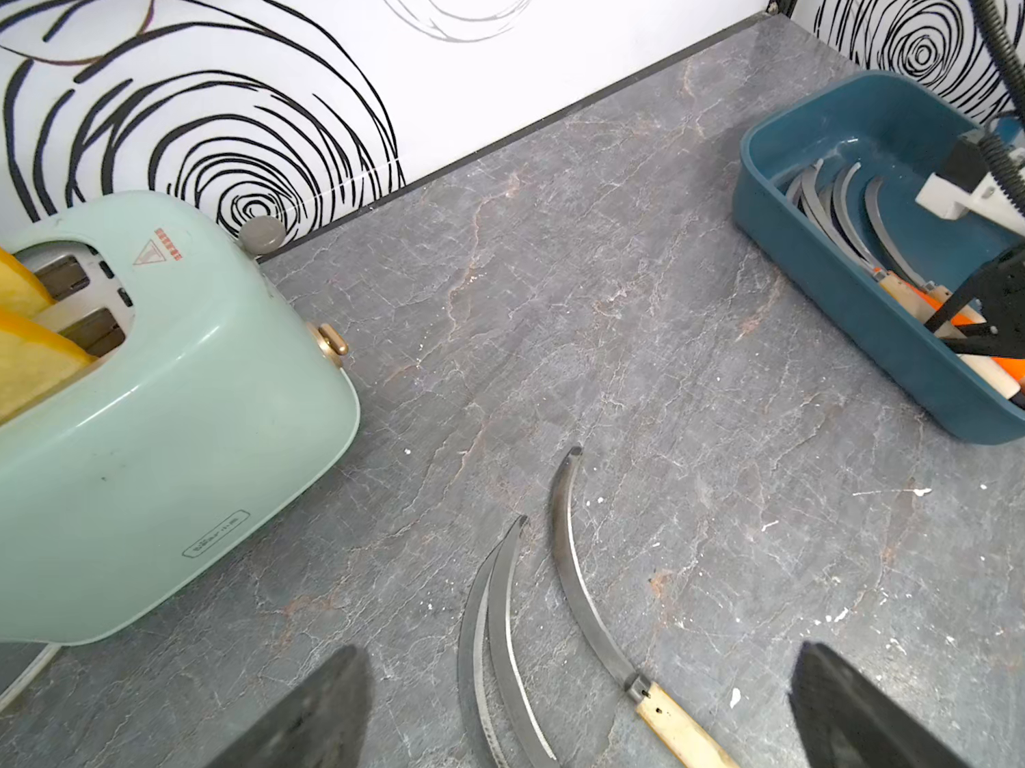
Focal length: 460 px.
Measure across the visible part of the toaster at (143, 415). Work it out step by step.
True size ≈ 23.7 cm
Edge pixels: (143, 192), (143, 613)
Size in the image = 613 − 192 = 421 px
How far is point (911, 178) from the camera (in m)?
0.51
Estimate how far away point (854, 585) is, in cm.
34.4
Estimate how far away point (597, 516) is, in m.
0.35
